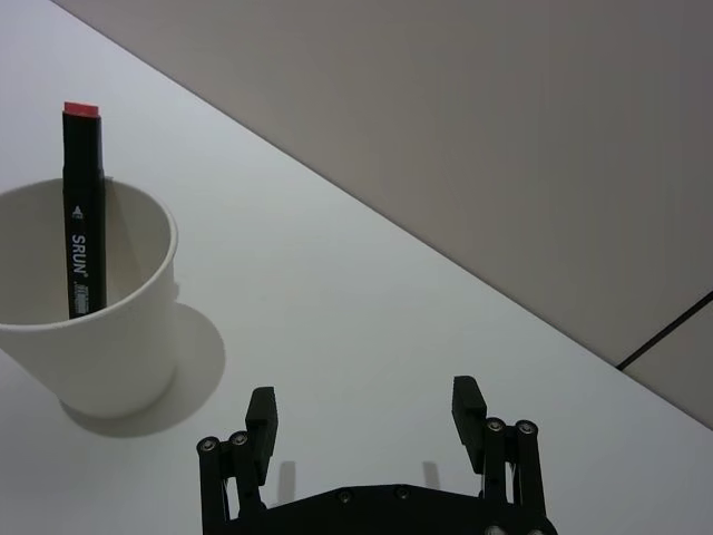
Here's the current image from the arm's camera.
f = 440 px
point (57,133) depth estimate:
0.41 metres
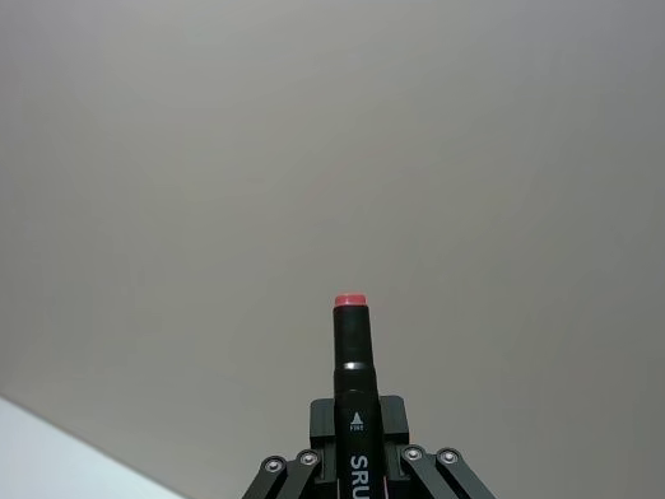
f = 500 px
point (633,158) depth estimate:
0.26 metres
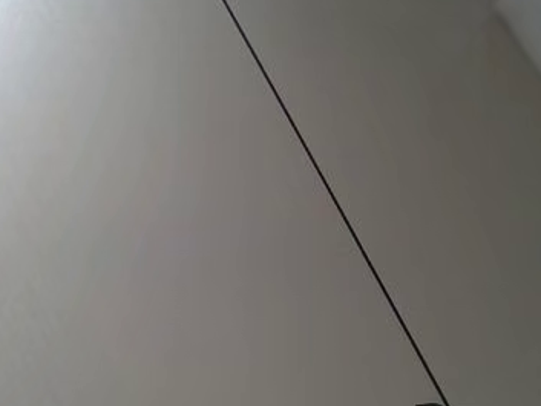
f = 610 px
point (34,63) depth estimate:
0.50 metres
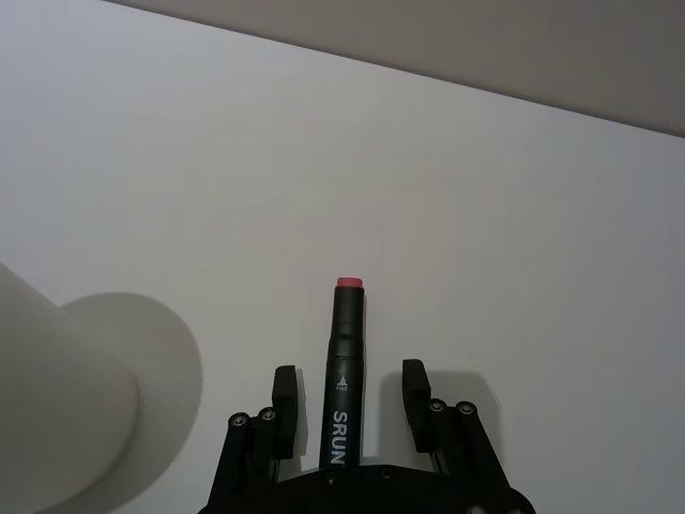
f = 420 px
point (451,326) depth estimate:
0.20 metres
